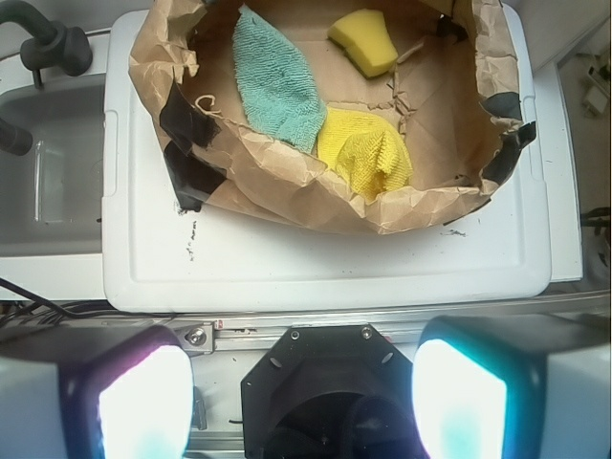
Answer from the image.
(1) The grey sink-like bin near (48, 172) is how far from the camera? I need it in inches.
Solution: 12 in
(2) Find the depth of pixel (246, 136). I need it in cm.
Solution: 17 cm
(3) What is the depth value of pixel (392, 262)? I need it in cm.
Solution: 28 cm
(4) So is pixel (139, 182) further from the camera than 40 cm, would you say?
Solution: nope
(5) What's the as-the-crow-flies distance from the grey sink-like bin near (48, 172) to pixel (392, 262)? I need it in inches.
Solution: 14 in
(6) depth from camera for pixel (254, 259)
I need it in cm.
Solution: 28 cm
